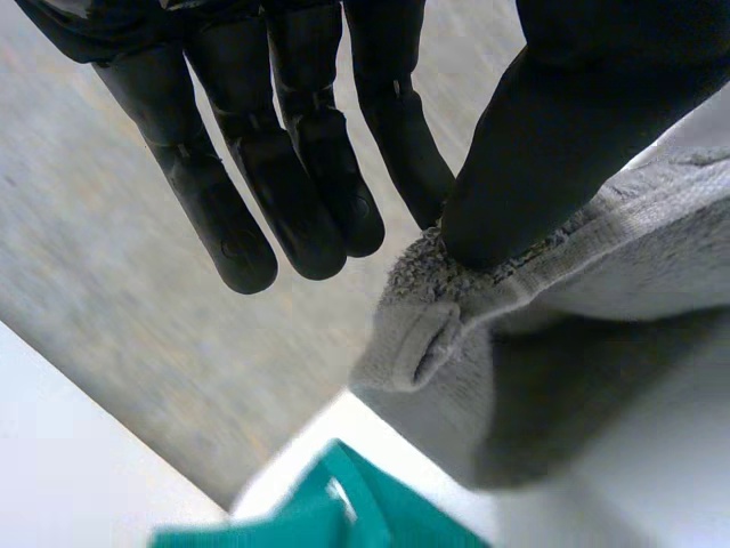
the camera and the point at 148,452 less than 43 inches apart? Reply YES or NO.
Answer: YES
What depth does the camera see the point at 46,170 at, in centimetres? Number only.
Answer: 52.0
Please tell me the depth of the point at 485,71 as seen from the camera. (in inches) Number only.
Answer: 24.0
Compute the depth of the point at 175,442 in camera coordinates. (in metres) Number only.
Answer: 0.581
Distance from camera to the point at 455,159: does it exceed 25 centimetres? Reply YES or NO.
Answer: YES
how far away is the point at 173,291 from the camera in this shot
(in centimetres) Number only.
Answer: 56.1
